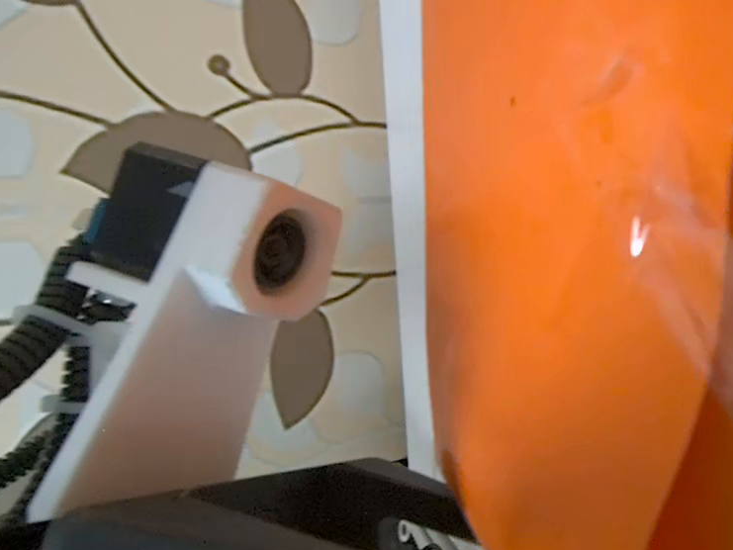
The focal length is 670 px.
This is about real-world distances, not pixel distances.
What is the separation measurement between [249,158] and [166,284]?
20.82 inches

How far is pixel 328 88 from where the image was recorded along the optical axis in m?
0.703

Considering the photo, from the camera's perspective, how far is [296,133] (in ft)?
2.300

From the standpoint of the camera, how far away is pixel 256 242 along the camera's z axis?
0.579 ft

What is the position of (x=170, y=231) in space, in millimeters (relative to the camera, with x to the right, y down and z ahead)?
(-45, -10, 195)

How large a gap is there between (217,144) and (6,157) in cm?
14.9

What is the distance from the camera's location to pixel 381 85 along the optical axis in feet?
2.332

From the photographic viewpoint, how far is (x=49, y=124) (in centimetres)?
67.2

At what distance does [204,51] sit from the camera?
0.686 meters

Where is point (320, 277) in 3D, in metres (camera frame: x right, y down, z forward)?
(-0.009, 0.001, 0.181)

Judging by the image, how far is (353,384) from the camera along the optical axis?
2.367ft

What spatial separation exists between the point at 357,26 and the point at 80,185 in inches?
10.79

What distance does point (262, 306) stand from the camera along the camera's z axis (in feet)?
0.565

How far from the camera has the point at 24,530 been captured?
0.516 feet

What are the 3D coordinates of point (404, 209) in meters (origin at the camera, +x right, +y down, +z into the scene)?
(0.038, -0.053, 0.599)
